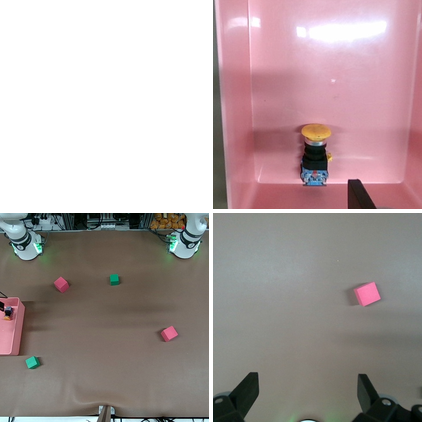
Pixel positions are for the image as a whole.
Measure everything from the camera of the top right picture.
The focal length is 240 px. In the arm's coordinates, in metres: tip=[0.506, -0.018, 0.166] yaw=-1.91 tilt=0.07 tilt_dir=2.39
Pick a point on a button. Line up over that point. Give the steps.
Button: at (315, 158)
Where the gripper would land: (287, 118)
Offset right in the picture ~ 0.036 m
Offset up in the picture ~ -0.048 m
Picture right, in the arm's axes = (cos(yaw), sin(yaw)) = (cos(-1.91), sin(-1.91)) = (-0.333, -0.943)
Picture up, in the arm's axes = (-sin(yaw), cos(yaw)) = (0.943, -0.333)
Move = offset right * picture right + offset up * picture up = 0.036 * (-0.333, -0.943) + (-0.048) * (0.943, -0.333) = (-0.057, -0.018) m
Goal = tip + move = (0.506, -0.018) + (-0.057, -0.018) = (0.449, -0.036) m
Distance to move = sqrt((-0.057)**2 + (-0.018)**2) = 0.060 m
Lined up before moving (within 0.02 m)? 0.060 >= 0.02, so no
